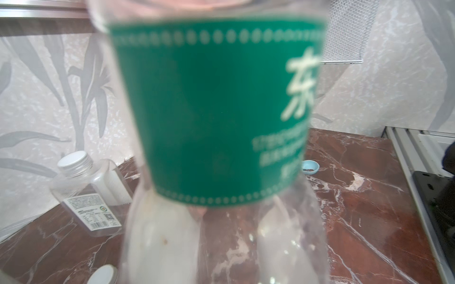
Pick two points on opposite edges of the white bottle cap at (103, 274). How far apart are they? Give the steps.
Actual span ≈ 4.0 cm
Edge pixels: (92, 274), (116, 274)
Span in pixels = 116 - 92 = 24 px
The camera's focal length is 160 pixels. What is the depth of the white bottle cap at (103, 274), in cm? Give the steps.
Distance from the camera = focal length * actual span / span in pixels = 160 * 4.0 / 24 = 26.7 cm
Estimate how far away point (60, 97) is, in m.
0.409
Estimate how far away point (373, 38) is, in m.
0.439
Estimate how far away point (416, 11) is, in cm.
38.3
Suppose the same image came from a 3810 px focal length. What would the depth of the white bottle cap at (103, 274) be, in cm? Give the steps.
Distance from the camera = focal length * actual span / span in pixels = 3810 * 4.0 / 24 = 635.0 cm
